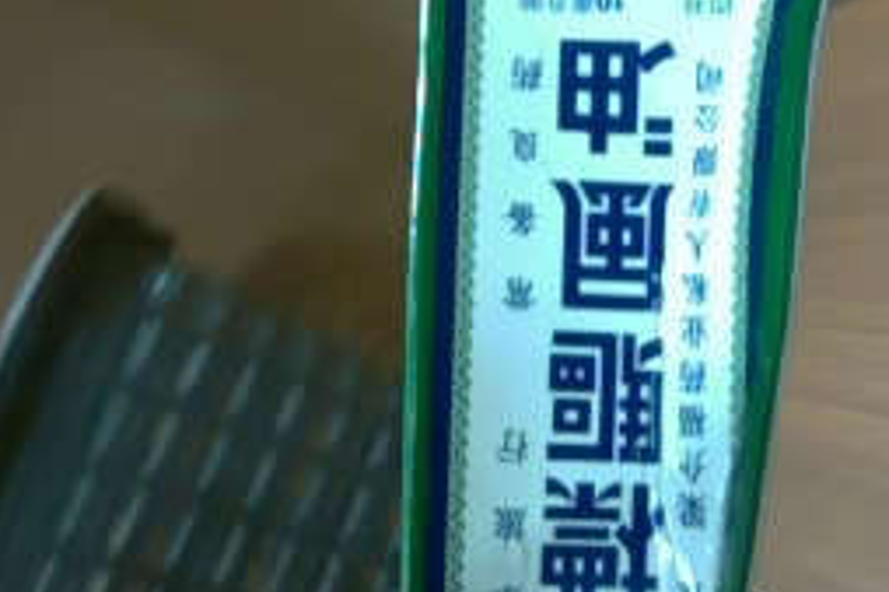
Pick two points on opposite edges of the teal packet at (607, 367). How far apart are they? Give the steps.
Real size ≈ 2.6 cm
Endpoints: (407, 360), (777, 374)
Size in the image = √((777 − 407)² + (374 − 360)²) = 370 px
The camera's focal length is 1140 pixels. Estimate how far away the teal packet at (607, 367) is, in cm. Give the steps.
Distance = focal length × real size / size in the image = 1140 × 2.6 / 370 = 8.0 cm
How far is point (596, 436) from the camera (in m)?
0.08
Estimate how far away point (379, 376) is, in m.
0.51
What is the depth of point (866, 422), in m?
0.37
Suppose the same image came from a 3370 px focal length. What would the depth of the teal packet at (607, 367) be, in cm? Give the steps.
Distance = focal length × real size / size in the image = 3370 × 2.6 / 370 = 23.7 cm
